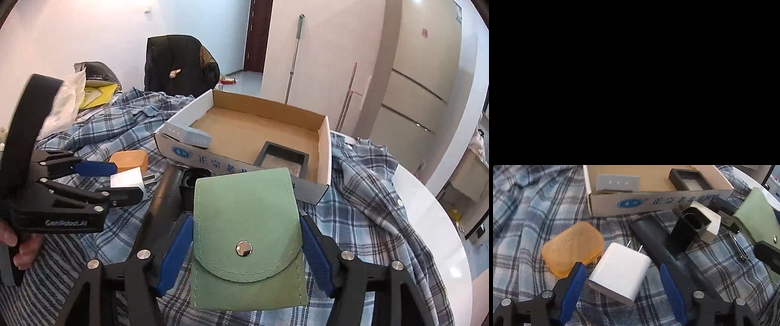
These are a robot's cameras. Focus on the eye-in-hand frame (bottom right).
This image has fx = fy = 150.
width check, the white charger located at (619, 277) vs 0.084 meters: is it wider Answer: No.
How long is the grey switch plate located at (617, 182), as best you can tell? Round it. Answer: 0.05 meters.
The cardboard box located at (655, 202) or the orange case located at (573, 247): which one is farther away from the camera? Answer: The cardboard box.
